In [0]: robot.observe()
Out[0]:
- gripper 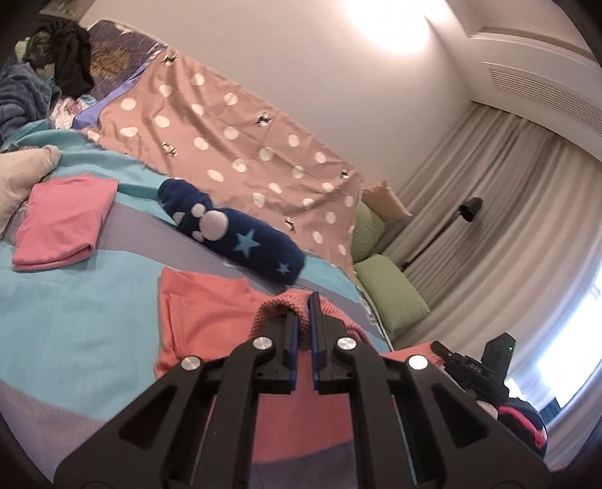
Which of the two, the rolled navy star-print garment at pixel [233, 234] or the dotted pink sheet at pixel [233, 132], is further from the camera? Farther: the dotted pink sheet
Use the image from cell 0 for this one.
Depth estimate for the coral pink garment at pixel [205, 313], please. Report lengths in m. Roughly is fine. I'd say 0.30 m.
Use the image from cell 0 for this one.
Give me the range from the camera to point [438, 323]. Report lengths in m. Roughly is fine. Approximately 1.20 m.
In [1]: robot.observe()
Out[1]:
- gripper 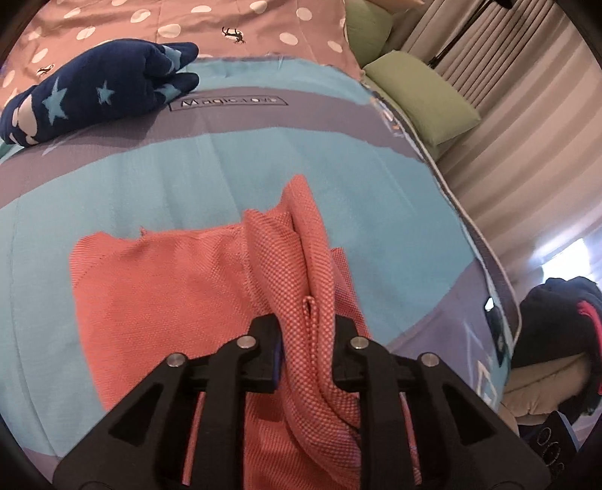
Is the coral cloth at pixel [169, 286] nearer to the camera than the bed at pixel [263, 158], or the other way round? The coral cloth is closer.
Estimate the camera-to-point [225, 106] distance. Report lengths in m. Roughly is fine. That's 0.25 m.
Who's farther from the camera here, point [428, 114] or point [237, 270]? Point [428, 114] is more distant.
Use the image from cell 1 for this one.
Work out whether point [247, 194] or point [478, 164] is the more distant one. Point [478, 164] is deeper.
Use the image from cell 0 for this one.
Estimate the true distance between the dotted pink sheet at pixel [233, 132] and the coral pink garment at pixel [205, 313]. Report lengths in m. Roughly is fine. Around 0.90 m.
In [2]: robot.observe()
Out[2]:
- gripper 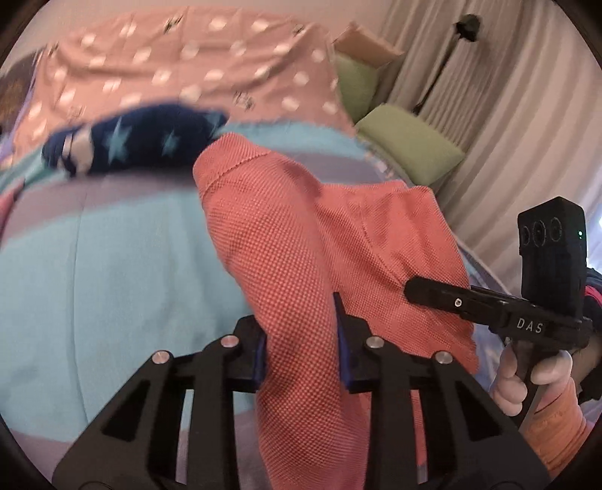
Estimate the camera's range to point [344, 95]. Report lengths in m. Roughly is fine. Its depth is about 1.03 m.
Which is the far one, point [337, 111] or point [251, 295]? I'd go with point [337, 111].
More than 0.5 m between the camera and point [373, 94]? Yes
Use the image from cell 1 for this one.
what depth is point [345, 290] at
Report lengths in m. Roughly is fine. That's 0.17 m.
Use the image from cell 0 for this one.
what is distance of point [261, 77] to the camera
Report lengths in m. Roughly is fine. Close to 0.99 m.
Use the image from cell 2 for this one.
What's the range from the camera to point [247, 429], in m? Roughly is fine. I'd estimate 0.12 m.
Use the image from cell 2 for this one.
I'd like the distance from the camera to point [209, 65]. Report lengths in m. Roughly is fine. 0.66 m or so.
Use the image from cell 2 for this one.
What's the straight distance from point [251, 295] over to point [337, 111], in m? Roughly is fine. The distance is about 1.04 m.
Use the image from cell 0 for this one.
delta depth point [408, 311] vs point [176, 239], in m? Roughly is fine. by 0.74 m
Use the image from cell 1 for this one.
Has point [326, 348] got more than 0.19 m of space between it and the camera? No
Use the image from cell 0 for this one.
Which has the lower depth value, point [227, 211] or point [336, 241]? Point [227, 211] is the nearer one.
